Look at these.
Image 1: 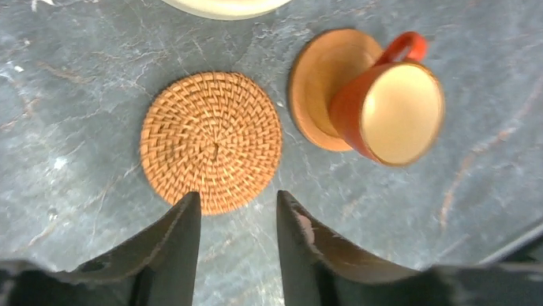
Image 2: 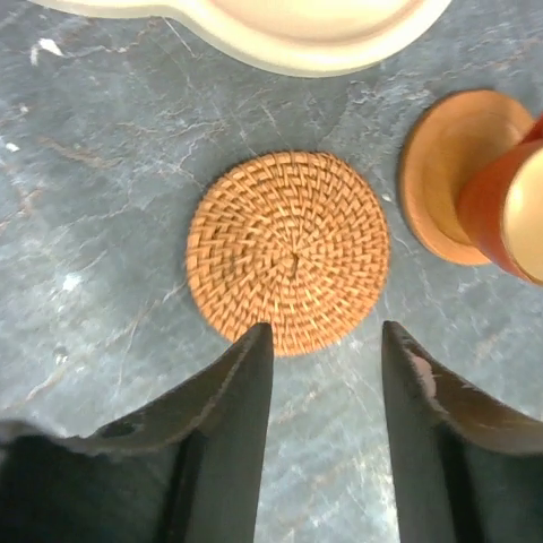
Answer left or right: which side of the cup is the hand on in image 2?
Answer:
left
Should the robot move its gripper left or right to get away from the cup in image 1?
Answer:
left
